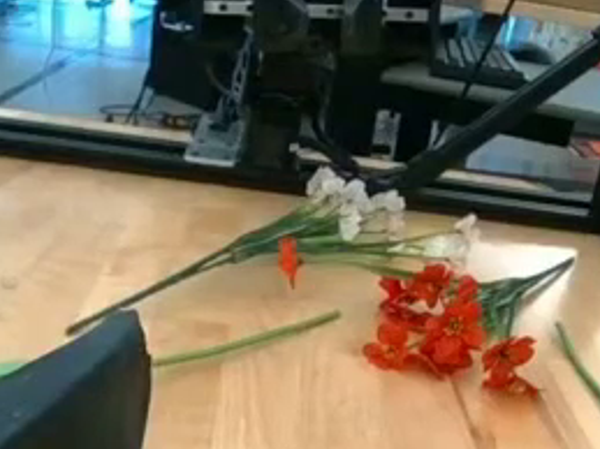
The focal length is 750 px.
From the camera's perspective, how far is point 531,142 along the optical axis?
3.655 ft

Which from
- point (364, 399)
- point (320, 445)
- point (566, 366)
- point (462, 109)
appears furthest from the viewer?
point (462, 109)

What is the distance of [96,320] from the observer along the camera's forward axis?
1.553 ft

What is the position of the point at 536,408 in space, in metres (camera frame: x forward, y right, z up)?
(0.447, 0.143, -0.111)

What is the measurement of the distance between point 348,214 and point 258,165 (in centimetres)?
14.7

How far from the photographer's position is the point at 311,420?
40.8 centimetres

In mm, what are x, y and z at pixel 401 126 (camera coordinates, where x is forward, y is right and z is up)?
(1275, 174, 167)

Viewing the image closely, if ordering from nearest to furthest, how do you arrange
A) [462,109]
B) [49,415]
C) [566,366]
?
[49,415], [566,366], [462,109]

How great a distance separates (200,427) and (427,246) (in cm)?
31.5

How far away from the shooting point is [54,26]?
4294 mm

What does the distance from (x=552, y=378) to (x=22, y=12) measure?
448.6cm

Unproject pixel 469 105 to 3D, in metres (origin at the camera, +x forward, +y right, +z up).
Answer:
(1.173, 0.266, 0.187)

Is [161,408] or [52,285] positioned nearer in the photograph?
[161,408]

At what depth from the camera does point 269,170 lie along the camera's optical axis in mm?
757

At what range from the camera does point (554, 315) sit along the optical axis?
57.5 centimetres

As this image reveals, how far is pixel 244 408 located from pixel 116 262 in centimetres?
19.2

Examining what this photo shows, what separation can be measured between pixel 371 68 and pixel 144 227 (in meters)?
0.673

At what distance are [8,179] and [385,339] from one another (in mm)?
389

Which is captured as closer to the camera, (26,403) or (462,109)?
(26,403)

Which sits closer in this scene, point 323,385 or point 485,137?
point 323,385

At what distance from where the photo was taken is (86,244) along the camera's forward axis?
578 mm

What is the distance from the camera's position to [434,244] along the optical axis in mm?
653

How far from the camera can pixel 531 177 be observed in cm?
87.9
